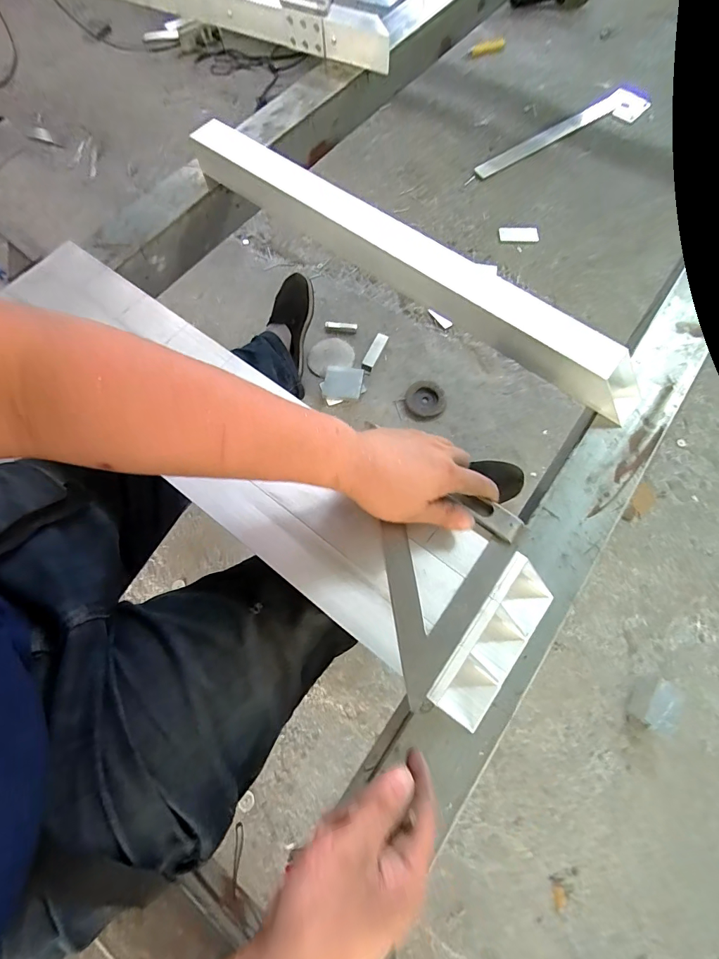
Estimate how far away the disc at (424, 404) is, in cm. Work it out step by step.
Endpoints: (403, 401), (445, 401)
Real size ≈ 10.2 cm
Size in pixels = 445 − 403 = 42 px
Focal length ≈ 400 px
Depth = focal length × real size ÷ size in pixels = 400 × 10.2 ÷ 42 = 97.1 cm
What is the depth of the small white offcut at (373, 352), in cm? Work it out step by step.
Endpoints: (384, 334), (364, 370)
Real size ≈ 10.3 cm
Size in pixels = √((384 − 364)² + (370 − 334)²) = 41 px
Depth = focal length × real size ÷ size in pixels = 400 × 10.3 ÷ 41 = 100.5 cm
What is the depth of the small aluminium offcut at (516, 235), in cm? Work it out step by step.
Endpoints: (498, 235), (539, 235)
Real size ≈ 11.9 cm
Size in pixels = 539 − 498 = 41 px
Depth = focal length × real size ÷ size in pixels = 400 × 11.9 ÷ 41 = 116.1 cm
